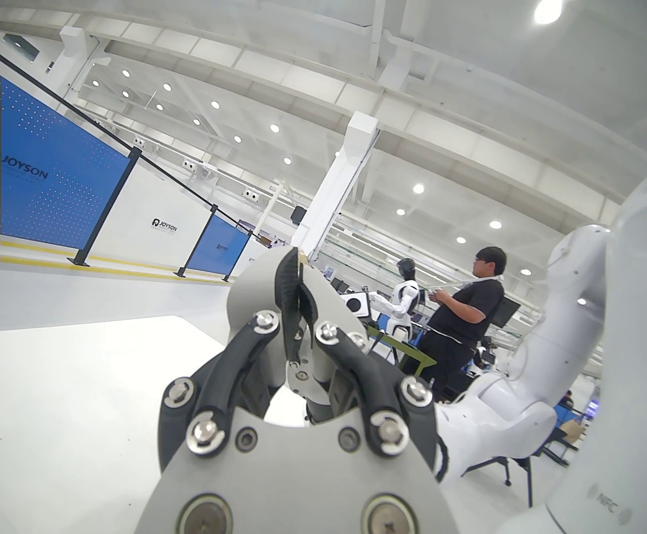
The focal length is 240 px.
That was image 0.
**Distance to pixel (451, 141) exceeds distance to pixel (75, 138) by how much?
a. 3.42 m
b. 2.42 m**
a

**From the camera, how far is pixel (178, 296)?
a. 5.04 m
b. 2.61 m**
b

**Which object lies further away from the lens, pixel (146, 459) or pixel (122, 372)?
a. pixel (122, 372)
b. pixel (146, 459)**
a

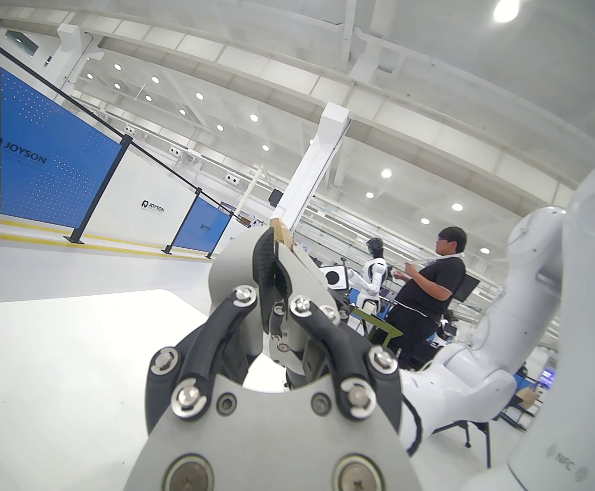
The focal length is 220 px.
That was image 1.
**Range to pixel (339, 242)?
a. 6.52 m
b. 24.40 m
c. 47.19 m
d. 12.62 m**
a

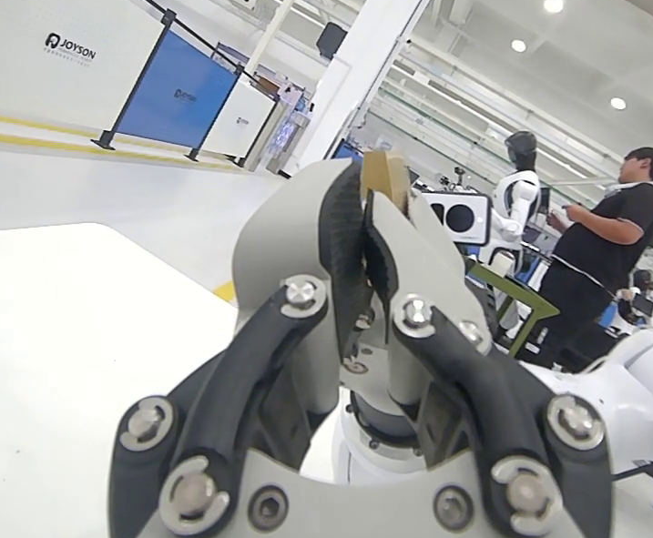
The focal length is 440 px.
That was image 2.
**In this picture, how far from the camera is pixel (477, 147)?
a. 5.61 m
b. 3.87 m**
a

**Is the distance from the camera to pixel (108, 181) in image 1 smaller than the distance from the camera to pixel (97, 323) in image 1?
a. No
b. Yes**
a

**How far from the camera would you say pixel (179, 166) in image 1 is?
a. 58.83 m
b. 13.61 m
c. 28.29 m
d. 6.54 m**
d

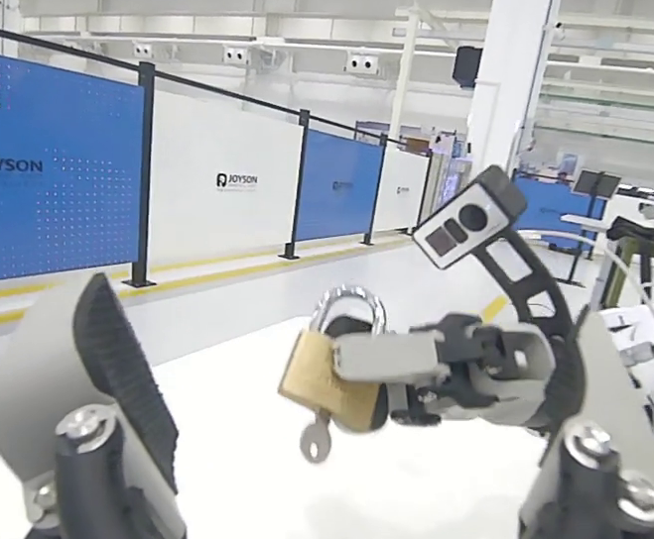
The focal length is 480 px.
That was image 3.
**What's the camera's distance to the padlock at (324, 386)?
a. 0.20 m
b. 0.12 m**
a

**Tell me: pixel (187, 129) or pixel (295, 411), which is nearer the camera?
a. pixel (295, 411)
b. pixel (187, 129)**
a

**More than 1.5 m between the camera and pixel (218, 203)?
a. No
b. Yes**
b

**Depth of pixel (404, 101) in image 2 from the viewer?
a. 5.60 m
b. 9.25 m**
a

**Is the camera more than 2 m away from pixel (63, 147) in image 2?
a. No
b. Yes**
b

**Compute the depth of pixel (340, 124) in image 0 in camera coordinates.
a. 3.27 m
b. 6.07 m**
b

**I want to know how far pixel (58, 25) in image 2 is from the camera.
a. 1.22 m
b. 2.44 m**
b

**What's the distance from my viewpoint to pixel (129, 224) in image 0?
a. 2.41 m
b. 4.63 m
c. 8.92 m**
a

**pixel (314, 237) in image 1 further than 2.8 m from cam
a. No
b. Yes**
b

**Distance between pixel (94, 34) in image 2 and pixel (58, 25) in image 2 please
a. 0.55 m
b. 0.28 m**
b

